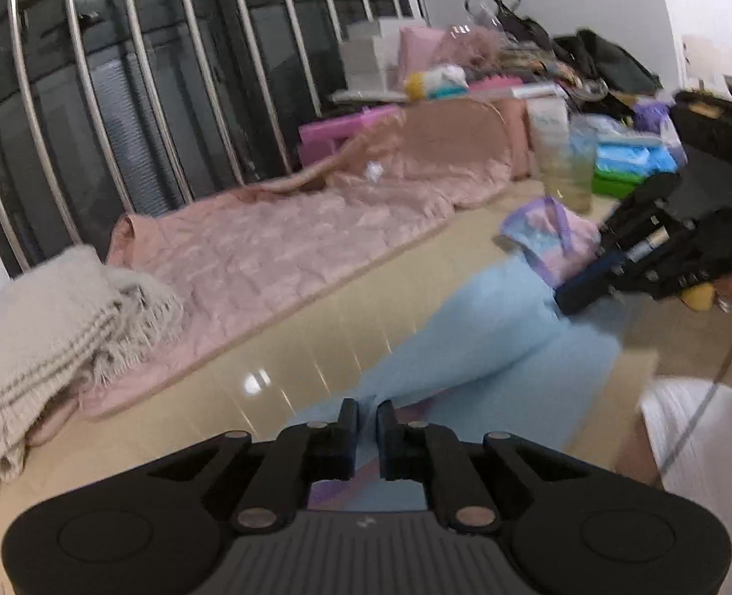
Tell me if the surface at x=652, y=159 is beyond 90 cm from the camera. No.
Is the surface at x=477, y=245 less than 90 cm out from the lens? Yes.
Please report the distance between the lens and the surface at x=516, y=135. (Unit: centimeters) 51.0
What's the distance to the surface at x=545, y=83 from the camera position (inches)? 21.6
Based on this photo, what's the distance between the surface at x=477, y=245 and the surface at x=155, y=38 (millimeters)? 825
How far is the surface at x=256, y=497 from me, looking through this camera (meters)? 0.063
